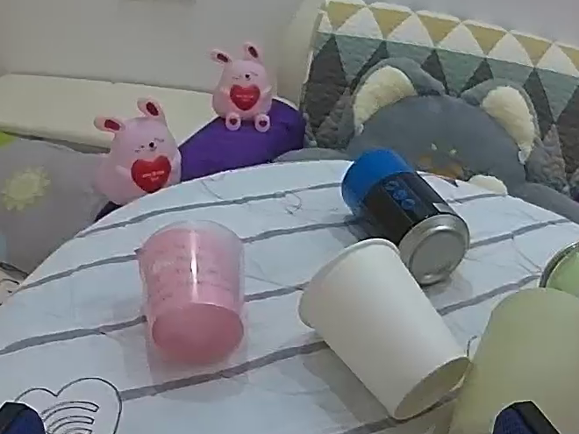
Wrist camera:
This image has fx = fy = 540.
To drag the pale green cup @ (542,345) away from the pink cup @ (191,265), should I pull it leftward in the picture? no
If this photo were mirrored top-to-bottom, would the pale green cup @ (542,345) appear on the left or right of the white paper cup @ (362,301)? right
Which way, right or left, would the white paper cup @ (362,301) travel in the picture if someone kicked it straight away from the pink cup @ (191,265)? right
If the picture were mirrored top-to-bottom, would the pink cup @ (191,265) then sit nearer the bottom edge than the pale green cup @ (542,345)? yes
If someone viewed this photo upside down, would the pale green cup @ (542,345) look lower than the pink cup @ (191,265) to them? no
